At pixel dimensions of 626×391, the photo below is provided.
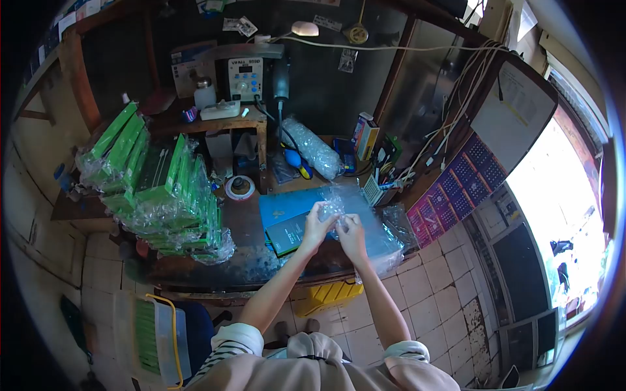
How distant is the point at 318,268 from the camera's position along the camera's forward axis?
1.782ft

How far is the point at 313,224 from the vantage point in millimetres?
444

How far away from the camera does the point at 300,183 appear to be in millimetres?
718

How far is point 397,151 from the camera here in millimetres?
667

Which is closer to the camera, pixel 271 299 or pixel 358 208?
pixel 271 299

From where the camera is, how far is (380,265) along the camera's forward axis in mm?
572

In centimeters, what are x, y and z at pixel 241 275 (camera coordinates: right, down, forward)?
(-19.0, 23.9, 49.0)

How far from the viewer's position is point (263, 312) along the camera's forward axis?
31.2 cm

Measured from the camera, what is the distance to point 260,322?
303 mm

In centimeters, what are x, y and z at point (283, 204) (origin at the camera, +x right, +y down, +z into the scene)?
(-9.0, 5.3, 65.4)

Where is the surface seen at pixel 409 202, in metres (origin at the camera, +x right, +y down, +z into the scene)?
(0.354, 0.050, 0.656)

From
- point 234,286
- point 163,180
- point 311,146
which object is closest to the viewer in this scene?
point 163,180

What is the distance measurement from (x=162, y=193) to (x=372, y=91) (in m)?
0.840

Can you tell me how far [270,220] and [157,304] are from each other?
0.488 metres

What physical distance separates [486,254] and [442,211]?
70.61 inches

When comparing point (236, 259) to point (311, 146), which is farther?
point (311, 146)

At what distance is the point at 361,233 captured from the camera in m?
0.425

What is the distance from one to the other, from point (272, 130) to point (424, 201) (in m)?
0.648

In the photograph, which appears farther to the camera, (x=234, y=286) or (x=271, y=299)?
(x=234, y=286)

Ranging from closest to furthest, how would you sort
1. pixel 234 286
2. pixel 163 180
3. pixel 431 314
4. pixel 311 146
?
1. pixel 163 180
2. pixel 234 286
3. pixel 311 146
4. pixel 431 314

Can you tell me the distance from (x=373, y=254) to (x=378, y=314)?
0.259 metres

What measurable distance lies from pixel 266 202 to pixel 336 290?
516 mm

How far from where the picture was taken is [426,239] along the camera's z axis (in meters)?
0.568
